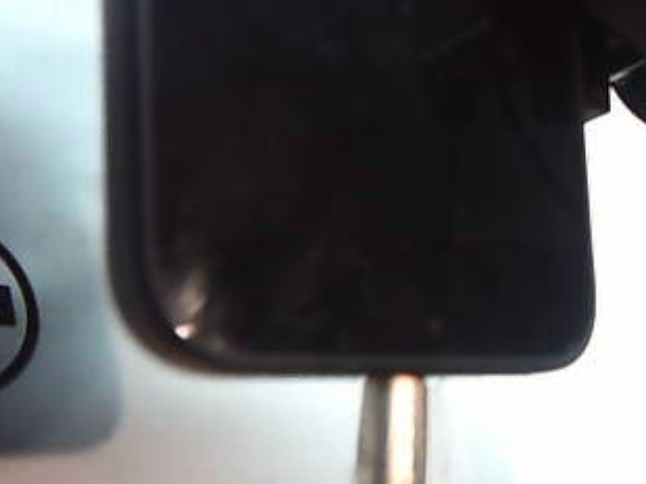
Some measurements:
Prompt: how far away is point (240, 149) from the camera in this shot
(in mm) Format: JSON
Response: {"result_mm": 119}

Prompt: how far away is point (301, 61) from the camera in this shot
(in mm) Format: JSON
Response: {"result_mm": 127}

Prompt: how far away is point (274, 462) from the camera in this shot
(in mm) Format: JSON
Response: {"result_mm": 238}

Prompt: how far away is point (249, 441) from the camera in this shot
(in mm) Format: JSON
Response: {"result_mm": 235}

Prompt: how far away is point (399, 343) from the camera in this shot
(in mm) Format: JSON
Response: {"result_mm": 126}

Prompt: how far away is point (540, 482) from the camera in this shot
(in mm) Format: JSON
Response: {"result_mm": 361}

